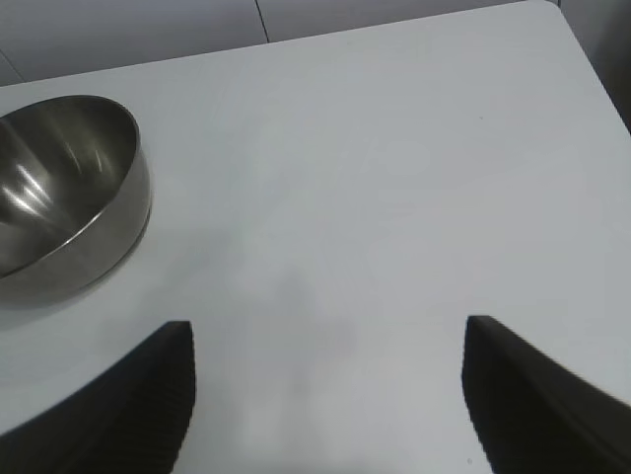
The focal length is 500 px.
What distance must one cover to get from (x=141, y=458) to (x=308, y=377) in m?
0.254

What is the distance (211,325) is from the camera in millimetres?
373

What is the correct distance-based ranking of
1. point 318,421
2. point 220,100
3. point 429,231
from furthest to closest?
point 220,100
point 429,231
point 318,421

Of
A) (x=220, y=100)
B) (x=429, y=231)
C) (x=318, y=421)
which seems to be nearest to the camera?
(x=318, y=421)

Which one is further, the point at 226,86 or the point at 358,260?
the point at 226,86

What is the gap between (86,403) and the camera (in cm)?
8.3

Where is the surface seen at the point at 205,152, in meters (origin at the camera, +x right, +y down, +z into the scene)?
(-0.112, -0.073, 0.504)

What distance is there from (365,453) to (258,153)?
11.50 inches

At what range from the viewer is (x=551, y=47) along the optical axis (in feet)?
1.722

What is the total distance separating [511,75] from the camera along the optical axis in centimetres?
50.6

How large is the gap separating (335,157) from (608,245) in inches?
9.14

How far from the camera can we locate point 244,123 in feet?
1.719

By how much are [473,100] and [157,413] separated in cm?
46.1

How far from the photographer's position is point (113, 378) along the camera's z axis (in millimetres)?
91

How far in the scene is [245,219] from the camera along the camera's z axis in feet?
1.435

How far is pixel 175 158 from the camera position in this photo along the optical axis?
0.503 m

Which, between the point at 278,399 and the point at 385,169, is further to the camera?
the point at 385,169

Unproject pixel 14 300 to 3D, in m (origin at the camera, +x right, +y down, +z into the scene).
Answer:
(-0.221, 0.054, 0.372)

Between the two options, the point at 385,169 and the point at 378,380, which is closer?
the point at 378,380

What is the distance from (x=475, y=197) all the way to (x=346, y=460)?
22.7cm

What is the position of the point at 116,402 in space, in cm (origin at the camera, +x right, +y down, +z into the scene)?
(-3.3, 2.9, 8.4)

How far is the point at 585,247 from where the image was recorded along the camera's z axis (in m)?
0.369

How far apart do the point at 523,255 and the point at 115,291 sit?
315mm
